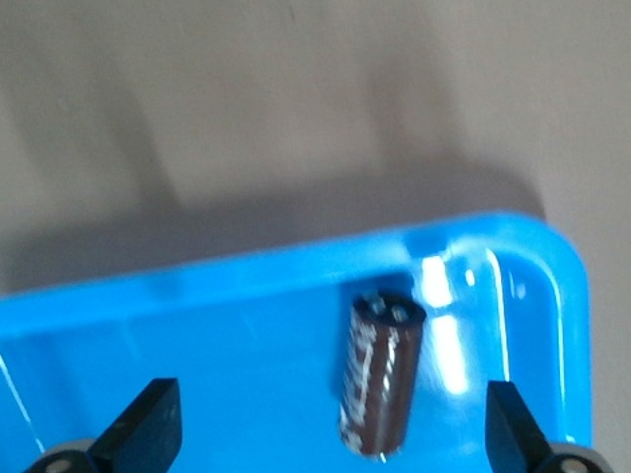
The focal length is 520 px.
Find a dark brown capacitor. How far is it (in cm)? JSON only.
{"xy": [386, 320], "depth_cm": 19.4}
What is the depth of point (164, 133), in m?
0.194
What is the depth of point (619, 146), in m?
0.204
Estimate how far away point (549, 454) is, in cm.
11.3
